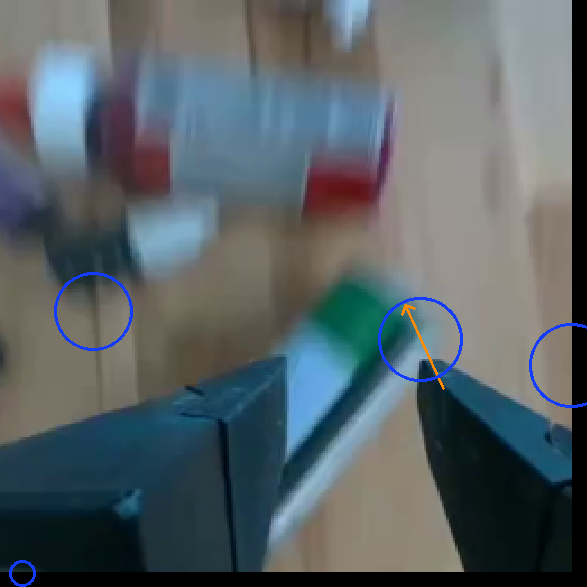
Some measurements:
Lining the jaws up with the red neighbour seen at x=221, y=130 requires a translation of 1.3 inches to the left and 1.9 inches up.
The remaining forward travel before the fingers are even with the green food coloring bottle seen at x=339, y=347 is 1.7 inches.
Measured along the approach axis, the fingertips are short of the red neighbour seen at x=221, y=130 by 1.9 inches.
